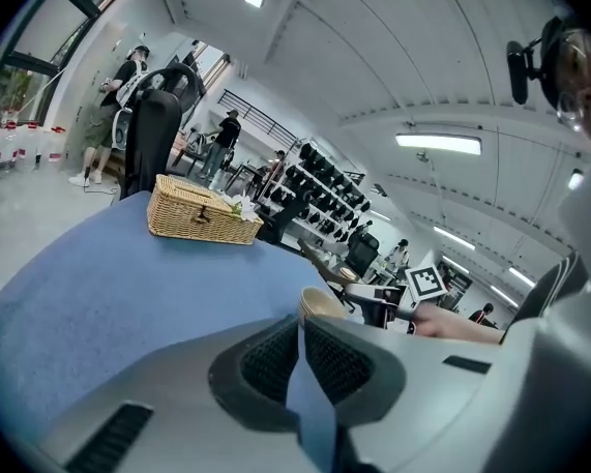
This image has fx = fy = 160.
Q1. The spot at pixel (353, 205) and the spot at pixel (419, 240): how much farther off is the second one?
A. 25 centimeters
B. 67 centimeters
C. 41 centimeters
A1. B.

